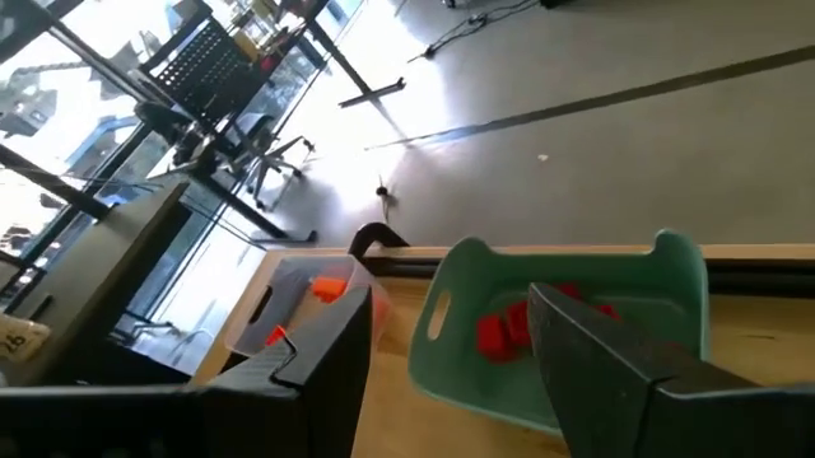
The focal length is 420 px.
the red block at (497, 349) depth value - 36 cm
grip width for the red block at (497, 349) - 3 cm
the red block at (497, 349) major axis length - 4 cm
